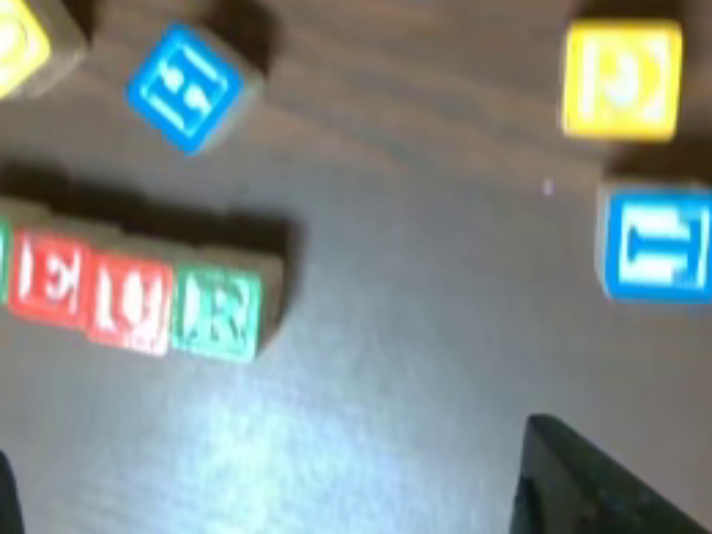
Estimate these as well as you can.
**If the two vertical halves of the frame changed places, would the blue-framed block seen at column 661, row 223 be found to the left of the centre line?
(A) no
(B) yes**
B

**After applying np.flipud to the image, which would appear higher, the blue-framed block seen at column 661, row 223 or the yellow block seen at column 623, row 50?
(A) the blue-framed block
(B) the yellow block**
A

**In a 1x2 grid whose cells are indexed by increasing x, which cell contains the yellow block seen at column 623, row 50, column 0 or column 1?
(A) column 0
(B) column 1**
B

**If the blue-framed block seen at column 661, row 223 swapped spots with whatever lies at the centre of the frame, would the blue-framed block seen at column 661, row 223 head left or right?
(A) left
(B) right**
A

